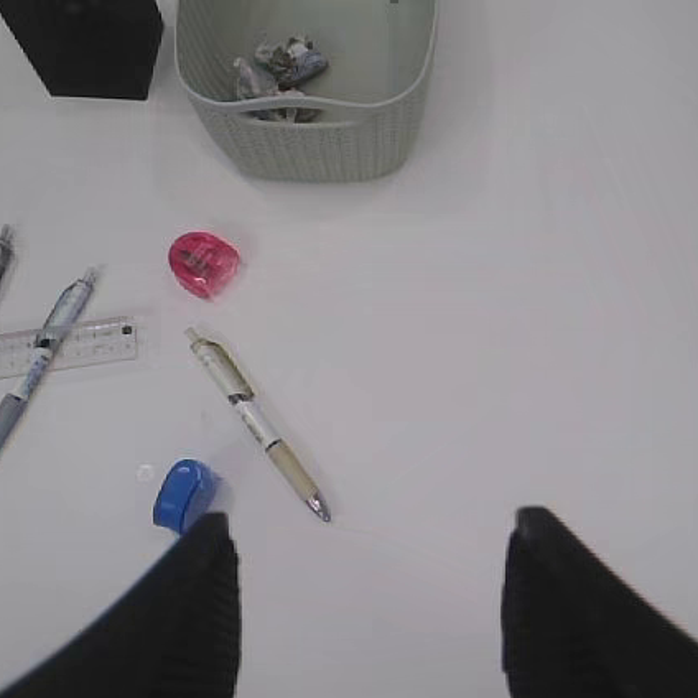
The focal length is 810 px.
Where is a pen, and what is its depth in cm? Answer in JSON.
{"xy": [209, 353], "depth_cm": 49.1}
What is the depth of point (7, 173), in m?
0.56
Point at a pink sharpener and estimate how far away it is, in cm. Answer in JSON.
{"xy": [201, 259], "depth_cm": 50.9}
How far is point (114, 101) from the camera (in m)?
0.58
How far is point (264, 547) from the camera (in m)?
0.45
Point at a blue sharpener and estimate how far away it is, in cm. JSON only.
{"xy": [191, 484], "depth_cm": 43.4}
